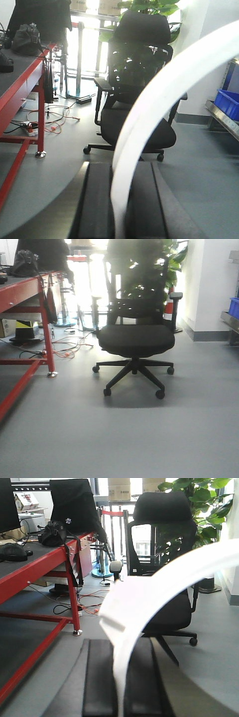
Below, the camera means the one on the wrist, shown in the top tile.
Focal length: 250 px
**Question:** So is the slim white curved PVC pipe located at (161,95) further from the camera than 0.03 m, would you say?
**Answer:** Yes

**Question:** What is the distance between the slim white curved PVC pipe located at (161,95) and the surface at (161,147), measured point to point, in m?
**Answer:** Around 1.493 m

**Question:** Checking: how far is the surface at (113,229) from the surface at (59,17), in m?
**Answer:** Around 1.904 m

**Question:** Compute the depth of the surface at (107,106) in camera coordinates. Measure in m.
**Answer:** Around 1.843 m

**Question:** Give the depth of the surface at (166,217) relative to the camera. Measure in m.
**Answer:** Around 0.075 m

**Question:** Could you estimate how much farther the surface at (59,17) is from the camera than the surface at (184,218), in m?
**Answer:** Around 1.686 m

